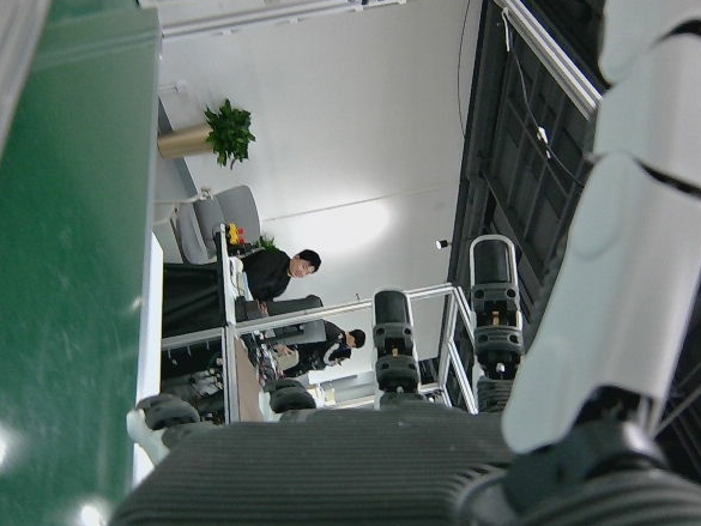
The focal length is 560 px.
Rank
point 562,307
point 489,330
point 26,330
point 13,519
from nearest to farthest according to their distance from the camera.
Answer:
point 562,307 → point 489,330 → point 13,519 → point 26,330

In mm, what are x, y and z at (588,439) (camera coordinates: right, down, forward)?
(35, 26, 83)

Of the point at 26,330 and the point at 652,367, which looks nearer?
the point at 652,367

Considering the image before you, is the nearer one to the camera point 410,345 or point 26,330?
point 410,345

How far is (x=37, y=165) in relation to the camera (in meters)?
0.376

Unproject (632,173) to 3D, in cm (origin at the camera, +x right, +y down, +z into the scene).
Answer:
(4.6, -1.5, 9.0)

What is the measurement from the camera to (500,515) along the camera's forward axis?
0.079 meters

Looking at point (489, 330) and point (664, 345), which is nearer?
point (664, 345)

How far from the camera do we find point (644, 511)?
0.072 m

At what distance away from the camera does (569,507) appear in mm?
75

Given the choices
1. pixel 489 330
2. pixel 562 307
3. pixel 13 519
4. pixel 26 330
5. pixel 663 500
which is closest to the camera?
pixel 663 500

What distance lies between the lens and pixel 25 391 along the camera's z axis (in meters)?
0.299

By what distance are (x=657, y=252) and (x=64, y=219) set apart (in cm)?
40.4

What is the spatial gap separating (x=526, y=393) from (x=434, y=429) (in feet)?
0.057

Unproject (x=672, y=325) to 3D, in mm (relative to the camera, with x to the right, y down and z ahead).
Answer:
(49, 9, 85)

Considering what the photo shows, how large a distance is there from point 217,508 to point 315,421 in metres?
0.026

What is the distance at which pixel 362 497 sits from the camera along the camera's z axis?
3.22 inches

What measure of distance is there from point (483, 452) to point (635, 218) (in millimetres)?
45

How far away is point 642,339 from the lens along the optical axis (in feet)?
0.276

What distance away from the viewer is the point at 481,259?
24.6 centimetres

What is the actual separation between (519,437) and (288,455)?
0.127 feet

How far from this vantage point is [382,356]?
226 mm

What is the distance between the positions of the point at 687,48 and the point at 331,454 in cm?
8.9
